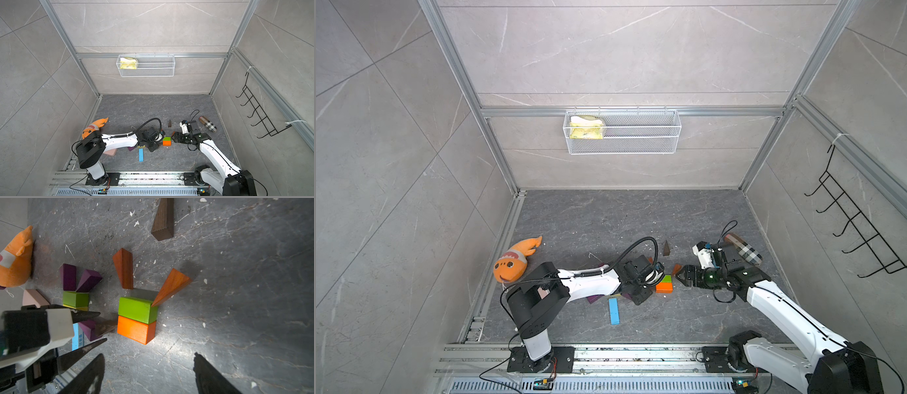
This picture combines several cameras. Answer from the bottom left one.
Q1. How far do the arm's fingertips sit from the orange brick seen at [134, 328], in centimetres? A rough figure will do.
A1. 8 cm

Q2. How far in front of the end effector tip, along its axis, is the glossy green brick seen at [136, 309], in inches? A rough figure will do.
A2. 3 in

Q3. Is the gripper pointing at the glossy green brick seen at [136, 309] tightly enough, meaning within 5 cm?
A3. yes

